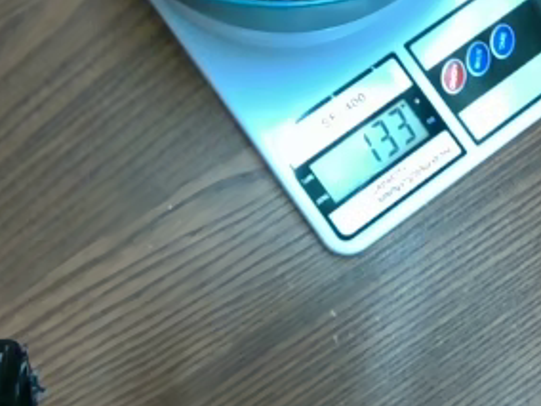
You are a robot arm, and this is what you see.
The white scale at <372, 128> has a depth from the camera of 26.7 cm.
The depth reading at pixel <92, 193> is 29.2 cm.
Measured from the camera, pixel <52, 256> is 29.0 cm away.
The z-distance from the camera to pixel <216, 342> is 27.9 cm.
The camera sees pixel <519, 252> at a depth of 27.2 cm.
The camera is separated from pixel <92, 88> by 30.0 cm.
